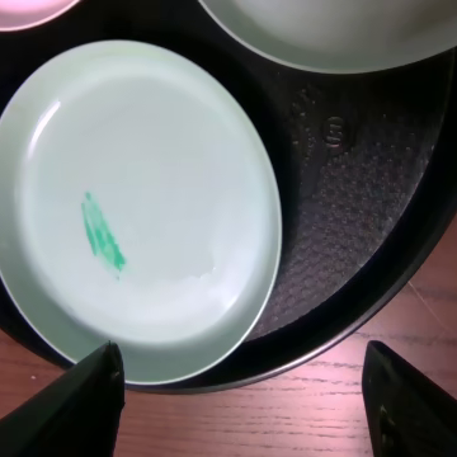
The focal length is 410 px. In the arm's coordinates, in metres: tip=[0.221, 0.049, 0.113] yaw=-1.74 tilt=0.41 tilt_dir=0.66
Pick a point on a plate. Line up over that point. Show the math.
Plate: pixel (132, 203)
Where the gripper would land: (313, 260)
Offset right in the picture ≈ -0.103 m
Offset up in the picture ≈ 0.026 m
Picture right, in the arm's axes = (cos(yaw), sin(yaw)) = (cos(-1.74), sin(-1.74)) = (-0.168, -0.986)
Picture up, in the arm's axes = (-sin(yaw), cos(yaw)) = (0.986, -0.168)
Move = offset right × picture right + offset up × picture up = -0.103 × (-0.168, -0.986) + 0.026 × (0.986, -0.168) = (0.043, 0.097) m
New position = tip + move = (0.221, 0.049) + (0.043, 0.097) = (0.264, 0.146) m
Distance to move = √(0.043² + 0.097²) = 0.106 m
Lined up already (within 0.02 m)? 0.106 ≥ 0.02, so no
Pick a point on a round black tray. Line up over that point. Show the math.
Round black tray: pixel (375, 137)
Where the gripper would land: (313, 260)
Offset right in the picture ≈ 0.027 m
Offset up in the picture ≈ 0.060 m
Picture right, in the arm's axes = (cos(yaw), sin(yaw)) = (cos(-1.74), sin(-1.74)) = (-0.168, -0.986)
Picture up, in the arm's axes = (-sin(yaw), cos(yaw)) = (0.986, -0.168)
Move = offset right × picture right + offset up × picture up = 0.027 × (-0.168, -0.986) + 0.060 × (0.986, -0.168) = (0.055, -0.037) m
New position = tip + move = (0.221, 0.049) + (0.055, -0.037) = (0.276, 0.012) m
Distance to move = √(0.055² + (-0.037)²) = 0.066 m
Lined up already (within 0.02 m)? 0.066 ≥ 0.02, so no
